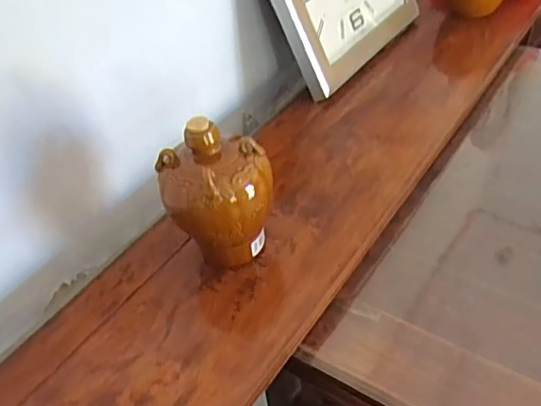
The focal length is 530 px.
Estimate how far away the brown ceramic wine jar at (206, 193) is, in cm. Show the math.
Opposite edges: (211, 121), (212, 264)
Real size ≈ 19.5 cm
Size in the image = √((212 - 211)² + (264 - 121)²) = 143 px
Depth = focal length × real size / size in the image = 530 × 19.5 / 143 = 72.3 cm
